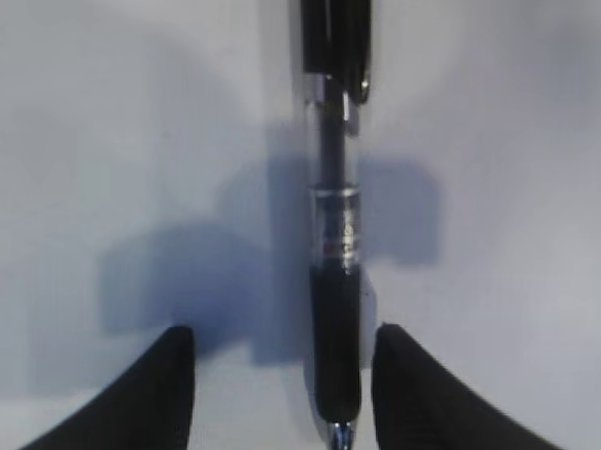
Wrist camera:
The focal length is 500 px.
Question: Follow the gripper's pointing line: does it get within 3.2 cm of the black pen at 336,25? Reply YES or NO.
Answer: NO

